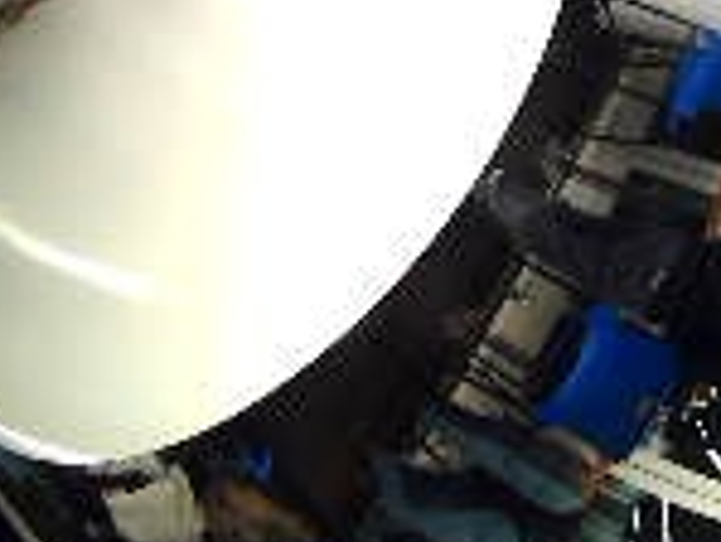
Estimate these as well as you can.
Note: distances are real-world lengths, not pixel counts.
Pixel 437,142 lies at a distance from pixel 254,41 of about 0.2 m.
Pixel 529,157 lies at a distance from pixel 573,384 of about 1.2 m.
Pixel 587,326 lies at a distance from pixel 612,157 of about 1.7 m.
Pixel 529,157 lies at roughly 1.8 m from the camera.
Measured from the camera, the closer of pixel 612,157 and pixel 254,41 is pixel 254,41.
